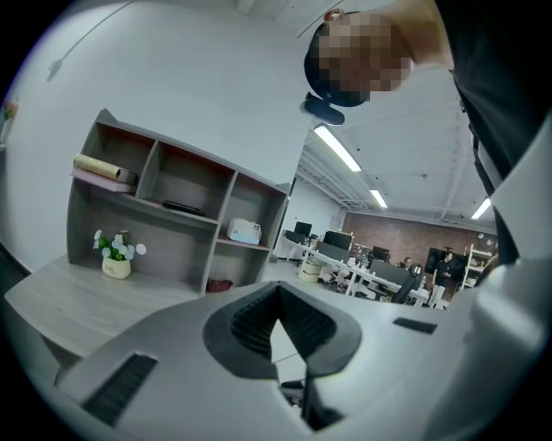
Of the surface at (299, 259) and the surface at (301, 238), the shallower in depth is the surface at (301, 238).
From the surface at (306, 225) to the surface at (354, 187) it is 2.12 meters.
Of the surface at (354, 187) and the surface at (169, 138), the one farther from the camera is the surface at (354, 187).
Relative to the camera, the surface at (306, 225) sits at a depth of 3.55 meters.
